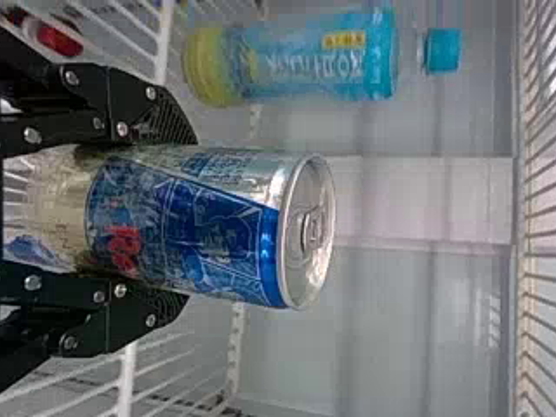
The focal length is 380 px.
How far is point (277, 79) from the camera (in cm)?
27.8
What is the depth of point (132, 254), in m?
0.128
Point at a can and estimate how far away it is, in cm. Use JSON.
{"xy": [205, 221], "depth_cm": 11.8}
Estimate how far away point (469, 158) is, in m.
0.364
